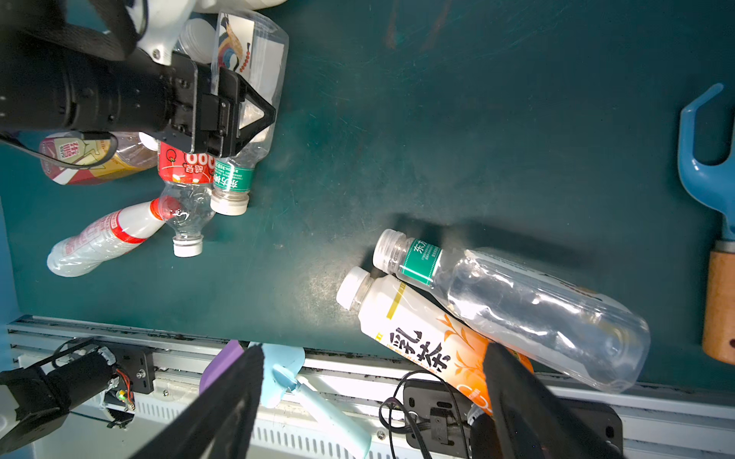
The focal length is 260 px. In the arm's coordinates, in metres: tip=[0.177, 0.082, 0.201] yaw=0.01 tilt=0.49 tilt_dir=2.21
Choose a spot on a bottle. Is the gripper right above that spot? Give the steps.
Bottle: pixel (562, 324)
Going straight down, the gripper lands at: (414, 258)
Offset right in the picture ≈ 0.111 m
Offset up in the picture ≈ -0.034 m
Picture right, in the arm's axes = (cos(yaw), sin(yaw)) = (cos(0.01), sin(0.01)) = (1.000, 0.010)
Picture up, in the arm's axes = (-sin(yaw), cos(yaw)) = (-0.010, 1.000)
Move = offset right × picture right + offset up × picture up = 0.111 × (1.000, 0.010) + (-0.034) × (-0.010, 1.000) = (0.111, -0.033) m
New position = tip + move = (0.177, 0.082) + (0.111, -0.033) = (0.288, 0.049) m
Length of the move = √(0.111² + (-0.033)²) = 0.116 m
Lined up (within 0.02 m)? 0.116 ≥ 0.02, so no
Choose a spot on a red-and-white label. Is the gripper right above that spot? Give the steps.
Red-and-white label: pixel (182, 168)
Going straight down, the gripper lands at: (414, 258)
Offset right in the picture ≈ -0.266 m
Offset up in the picture ≈ 0.082 m
Picture right, in the arm's axes = (cos(yaw), sin(yaw)) = (cos(0.01), sin(0.01)) = (1.000, 0.010)
Picture up, in the arm's axes = (-sin(yaw), cos(yaw)) = (-0.010, 1.000)
Move = offset right × picture right + offset up × picture up = -0.266 × (1.000, 0.010) + 0.082 × (-0.010, 1.000) = (-0.267, 0.079) m
New position = tip + move = (0.177, 0.082) + (-0.267, 0.079) = (-0.090, 0.161) m
Length of the move = √((-0.267)² + 0.079²) = 0.278 m
Lined up (within 0.02 m)? 0.278 ≥ 0.02, so no
